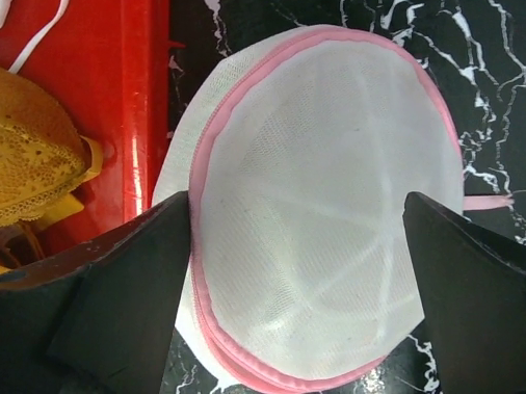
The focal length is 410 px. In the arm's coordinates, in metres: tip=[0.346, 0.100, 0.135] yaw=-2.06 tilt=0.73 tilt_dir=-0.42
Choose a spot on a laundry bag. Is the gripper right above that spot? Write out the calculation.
Laundry bag: at (318, 208)
Where the gripper would land: (298, 195)
Gap right in the picture ~ 0.008 m
Gap up in the picture ~ -0.006 m
Picture right, in the arm's axes = (cos(yaw), sin(yaw)) = (cos(-2.06), sin(-2.06)) = (-0.470, -0.883)
Picture up, in the arm's axes = (-sin(yaw), cos(yaw)) = (0.883, -0.470)
Move = gap right * picture right + gap up * picture up = 0.008 * (-0.470, -0.883) + (-0.006) * (0.883, -0.470) = (-0.009, -0.004) m
Goal = tip + move = (0.346, 0.100) + (-0.009, -0.004) = (0.337, 0.096) m
Distance to move = sqrt((-0.009)**2 + (-0.004)**2) = 0.010 m
Lined up (within 0.02 m)? 0.010 < 0.02, so yes
